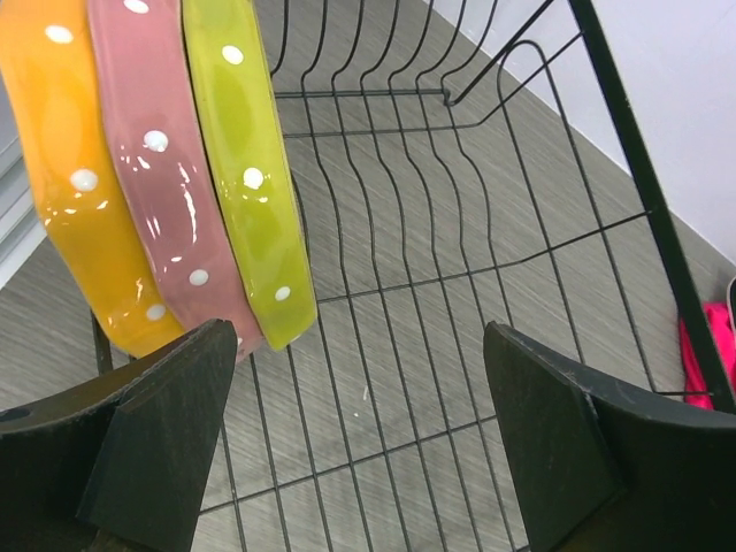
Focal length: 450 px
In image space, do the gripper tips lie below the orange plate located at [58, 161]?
Yep.
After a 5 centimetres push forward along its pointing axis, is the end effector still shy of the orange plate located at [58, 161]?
Nope.
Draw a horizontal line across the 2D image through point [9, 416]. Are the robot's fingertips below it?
Nope.
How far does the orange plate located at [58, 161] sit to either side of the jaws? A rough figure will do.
Left by 9 centimetres.
